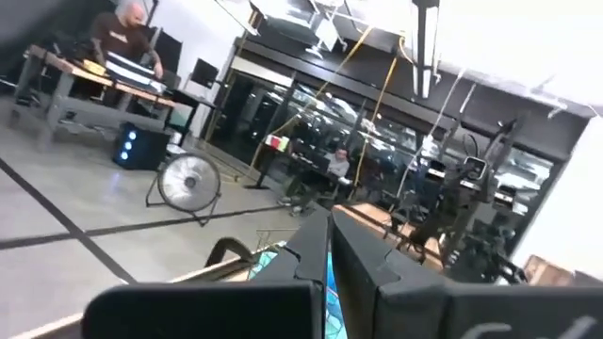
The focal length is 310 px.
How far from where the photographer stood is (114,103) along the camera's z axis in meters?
3.27

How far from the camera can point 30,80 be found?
297.3 cm

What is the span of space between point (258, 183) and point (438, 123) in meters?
3.01

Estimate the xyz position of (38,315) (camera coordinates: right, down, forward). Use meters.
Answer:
(-1.161, 0.628, 1.324)

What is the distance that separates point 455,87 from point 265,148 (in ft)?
10.14

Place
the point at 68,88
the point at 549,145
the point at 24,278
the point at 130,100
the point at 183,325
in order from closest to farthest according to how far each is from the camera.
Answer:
1. the point at 183,325
2. the point at 24,278
3. the point at 68,88
4. the point at 130,100
5. the point at 549,145

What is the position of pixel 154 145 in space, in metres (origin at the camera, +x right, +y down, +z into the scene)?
(-1.740, -0.315, 3.543)

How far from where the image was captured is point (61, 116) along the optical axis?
286.7cm

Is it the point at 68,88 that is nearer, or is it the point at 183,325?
the point at 183,325

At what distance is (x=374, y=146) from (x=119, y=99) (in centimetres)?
343.3

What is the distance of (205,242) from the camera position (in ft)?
8.70

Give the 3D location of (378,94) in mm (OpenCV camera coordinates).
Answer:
(1160, -1208, 4727)

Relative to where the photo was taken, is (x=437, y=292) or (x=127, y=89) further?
(x=127, y=89)

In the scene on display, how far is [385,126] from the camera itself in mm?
4676

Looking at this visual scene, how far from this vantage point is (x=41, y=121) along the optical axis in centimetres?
288.3

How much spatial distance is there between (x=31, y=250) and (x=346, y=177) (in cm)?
382.8

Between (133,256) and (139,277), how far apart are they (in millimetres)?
224

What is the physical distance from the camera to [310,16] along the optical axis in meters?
4.35

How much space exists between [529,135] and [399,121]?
171.1 cm

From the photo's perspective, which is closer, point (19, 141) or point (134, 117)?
point (19, 141)

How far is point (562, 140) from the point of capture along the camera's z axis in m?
3.98

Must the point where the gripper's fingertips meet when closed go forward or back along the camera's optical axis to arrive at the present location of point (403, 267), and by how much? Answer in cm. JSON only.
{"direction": "back", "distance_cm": 4.4}

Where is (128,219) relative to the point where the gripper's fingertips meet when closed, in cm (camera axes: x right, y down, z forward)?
(-140.8, 36.0, 231.6)

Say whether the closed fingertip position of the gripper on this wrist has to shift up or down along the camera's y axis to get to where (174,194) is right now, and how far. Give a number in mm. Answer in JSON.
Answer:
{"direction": "down", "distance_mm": 189}

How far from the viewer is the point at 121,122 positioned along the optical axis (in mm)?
3390

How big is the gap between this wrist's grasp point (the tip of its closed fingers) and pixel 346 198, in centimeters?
475.6

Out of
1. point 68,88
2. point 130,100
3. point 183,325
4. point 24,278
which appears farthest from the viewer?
point 130,100
